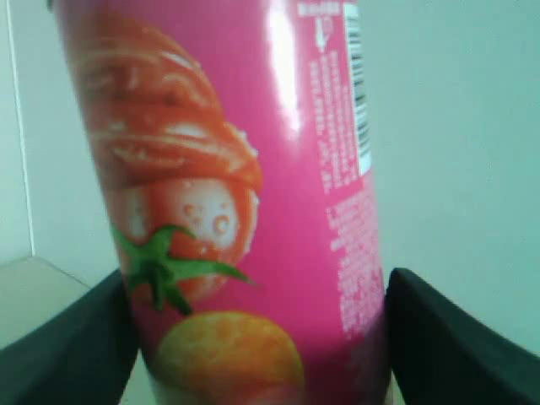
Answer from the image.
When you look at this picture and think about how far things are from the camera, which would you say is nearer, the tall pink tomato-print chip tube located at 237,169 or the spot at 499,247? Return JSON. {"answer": "tall pink tomato-print chip tube located at 237,169"}
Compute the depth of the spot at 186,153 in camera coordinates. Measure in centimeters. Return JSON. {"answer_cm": 7.0}
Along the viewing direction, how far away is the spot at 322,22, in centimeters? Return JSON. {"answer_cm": 7.3}
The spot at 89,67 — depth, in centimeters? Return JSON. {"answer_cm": 7.3}
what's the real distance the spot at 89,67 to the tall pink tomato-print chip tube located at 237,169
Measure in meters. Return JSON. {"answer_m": 0.031}
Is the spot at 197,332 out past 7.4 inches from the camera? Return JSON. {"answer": false}
